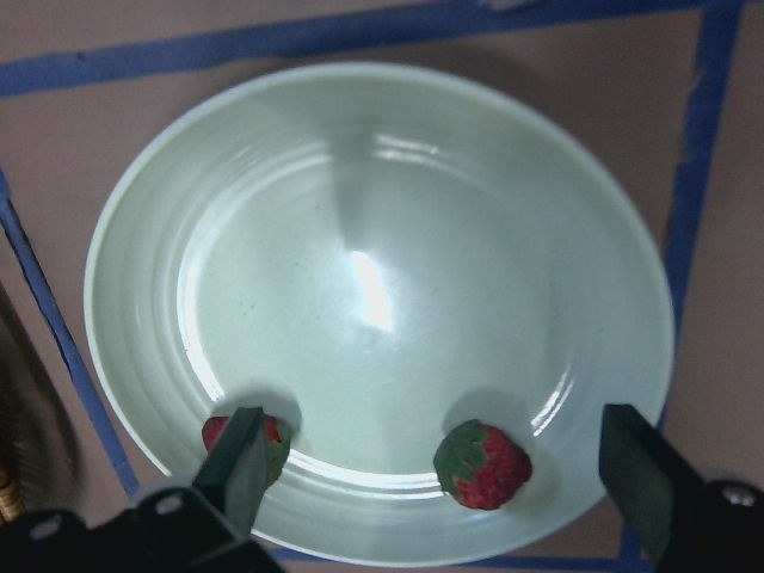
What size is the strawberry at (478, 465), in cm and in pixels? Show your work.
Physical size ≈ 3.2 cm
Opposite edges: (445, 437), (513, 496)
Apparent size = sqrt((513 - 445)^2 + (496 - 437)^2) = 90 px
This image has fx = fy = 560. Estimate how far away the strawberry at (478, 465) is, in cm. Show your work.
Depth = focal length * physical size / apparent size = 560 * 3.2 / 90 = 19.9 cm
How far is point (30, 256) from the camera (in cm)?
21.4
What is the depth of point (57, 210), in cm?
20.3
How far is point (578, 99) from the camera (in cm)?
16.3
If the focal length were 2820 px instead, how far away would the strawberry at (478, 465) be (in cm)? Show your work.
Depth = focal length * physical size / apparent size = 2820 * 3.2 / 90 = 100.3 cm
